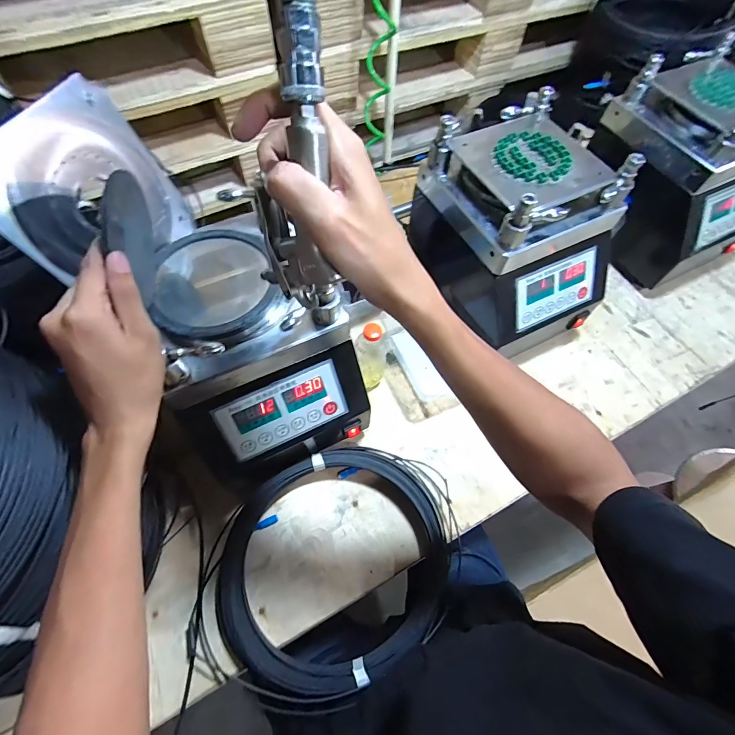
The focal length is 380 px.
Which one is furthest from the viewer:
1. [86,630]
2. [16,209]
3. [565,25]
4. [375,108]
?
[565,25]

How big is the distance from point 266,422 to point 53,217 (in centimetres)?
29.0

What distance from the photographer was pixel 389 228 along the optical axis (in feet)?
0.761

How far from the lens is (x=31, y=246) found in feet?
1.117

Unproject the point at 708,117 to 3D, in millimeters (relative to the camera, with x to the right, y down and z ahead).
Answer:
(531, -389, 590)

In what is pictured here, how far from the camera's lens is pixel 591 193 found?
53.3cm

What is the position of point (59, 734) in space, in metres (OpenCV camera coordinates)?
(-0.186, 0.222, 0.230)

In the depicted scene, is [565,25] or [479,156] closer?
[479,156]

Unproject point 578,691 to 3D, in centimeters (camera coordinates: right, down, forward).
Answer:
(13.4, 20.6, 24.1)

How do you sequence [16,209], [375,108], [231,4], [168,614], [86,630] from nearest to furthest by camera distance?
[86,630]
[16,209]
[168,614]
[231,4]
[375,108]

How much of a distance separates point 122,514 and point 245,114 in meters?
0.288

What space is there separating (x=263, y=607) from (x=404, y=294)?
47.6 cm

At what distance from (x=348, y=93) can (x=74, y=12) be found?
0.475 metres

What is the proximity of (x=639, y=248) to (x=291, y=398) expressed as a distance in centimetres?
77.6

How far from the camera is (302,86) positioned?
0.645ft

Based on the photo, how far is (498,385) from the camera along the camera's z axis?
0.280 meters

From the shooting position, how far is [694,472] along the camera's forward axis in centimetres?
103.6

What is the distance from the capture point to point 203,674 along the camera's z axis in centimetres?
46.7

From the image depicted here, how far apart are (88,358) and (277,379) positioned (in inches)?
7.84

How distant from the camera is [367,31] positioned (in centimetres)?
77.2

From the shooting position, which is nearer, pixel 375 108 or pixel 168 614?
pixel 168 614

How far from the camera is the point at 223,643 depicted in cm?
48.2

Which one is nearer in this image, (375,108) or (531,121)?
(531,121)
